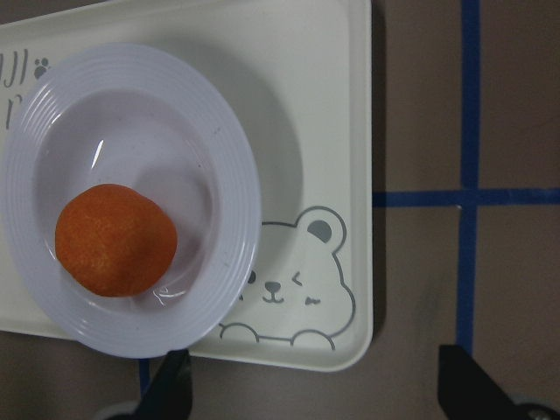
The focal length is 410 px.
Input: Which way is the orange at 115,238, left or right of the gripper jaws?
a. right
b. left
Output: b
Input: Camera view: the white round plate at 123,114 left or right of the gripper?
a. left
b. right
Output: a
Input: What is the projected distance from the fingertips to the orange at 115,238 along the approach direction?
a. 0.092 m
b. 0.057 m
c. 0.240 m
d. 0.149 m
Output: a
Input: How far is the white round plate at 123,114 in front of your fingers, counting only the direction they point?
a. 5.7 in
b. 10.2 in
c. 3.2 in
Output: a
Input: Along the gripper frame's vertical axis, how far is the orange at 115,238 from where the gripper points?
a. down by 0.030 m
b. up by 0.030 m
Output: b
